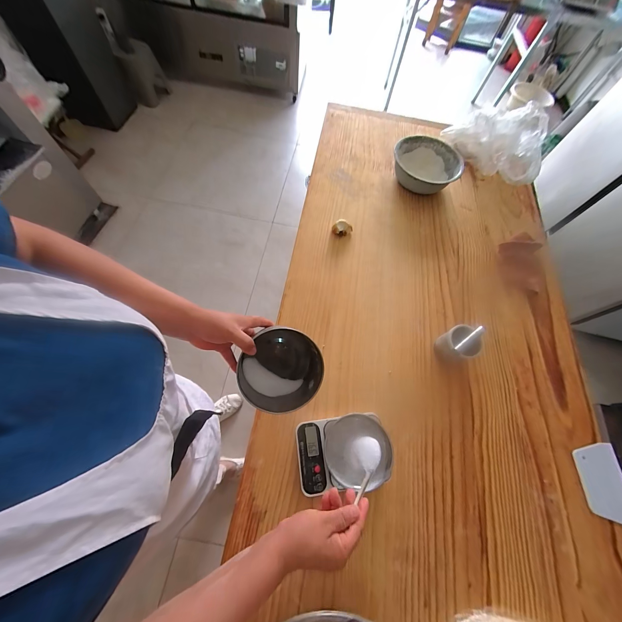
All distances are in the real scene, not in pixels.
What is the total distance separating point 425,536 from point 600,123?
1916mm

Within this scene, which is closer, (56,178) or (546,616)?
(546,616)

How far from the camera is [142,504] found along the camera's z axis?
21.0 centimetres

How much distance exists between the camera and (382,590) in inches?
18.26

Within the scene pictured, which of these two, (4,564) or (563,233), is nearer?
(4,564)

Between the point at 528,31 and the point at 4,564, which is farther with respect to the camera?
the point at 528,31

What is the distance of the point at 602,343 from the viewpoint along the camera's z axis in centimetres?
125.2

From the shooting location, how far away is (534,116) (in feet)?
2.50

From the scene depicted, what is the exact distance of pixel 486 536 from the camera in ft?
1.66

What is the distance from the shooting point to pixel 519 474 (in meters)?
0.54

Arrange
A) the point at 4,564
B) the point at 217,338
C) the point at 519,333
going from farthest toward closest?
the point at 519,333 → the point at 217,338 → the point at 4,564

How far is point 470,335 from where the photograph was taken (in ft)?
1.83

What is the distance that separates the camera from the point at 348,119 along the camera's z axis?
3.288ft

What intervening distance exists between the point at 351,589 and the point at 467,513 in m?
0.26

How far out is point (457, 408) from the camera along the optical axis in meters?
0.59

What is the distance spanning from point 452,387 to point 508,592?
35.4 cm

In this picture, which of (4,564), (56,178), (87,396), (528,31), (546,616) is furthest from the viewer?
(528,31)

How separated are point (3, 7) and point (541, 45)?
2.95m

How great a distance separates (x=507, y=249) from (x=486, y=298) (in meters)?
0.18

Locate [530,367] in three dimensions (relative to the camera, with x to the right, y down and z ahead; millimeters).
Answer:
(523, 134, 631)

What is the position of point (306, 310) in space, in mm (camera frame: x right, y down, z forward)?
(-10, -1, 646)

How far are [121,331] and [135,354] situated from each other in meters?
0.03

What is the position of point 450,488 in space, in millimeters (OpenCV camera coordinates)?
(277, 351, 524)
